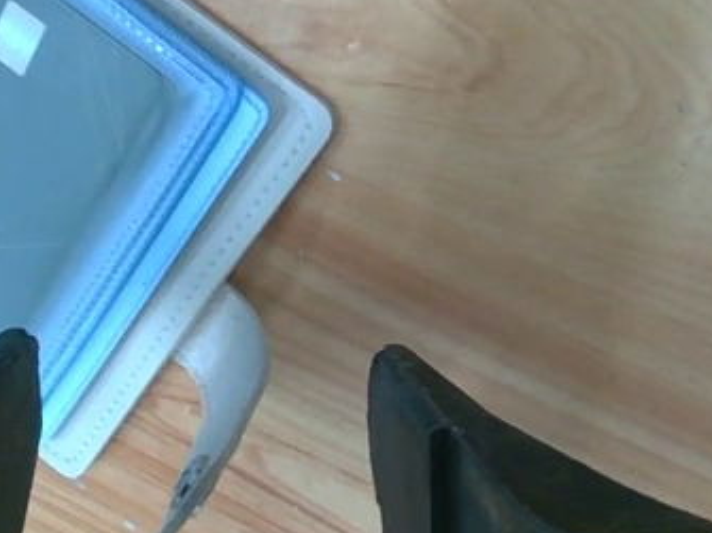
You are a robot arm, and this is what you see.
Depth estimate for the spot at pixel (315, 151), please. Measure in millimeters. Roughly is fine. Just the number.
160
How much is the distance from the spot at pixel (105, 98) to the spot at pixel (256, 185)? Measure in millimeters. Roughly is fine. Just the number.
31
Tell me how far into the scene the spot at pixel (324, 117) sits, measured from the camera. Measure in millimeters. Roughly is fine. Just the number.
158
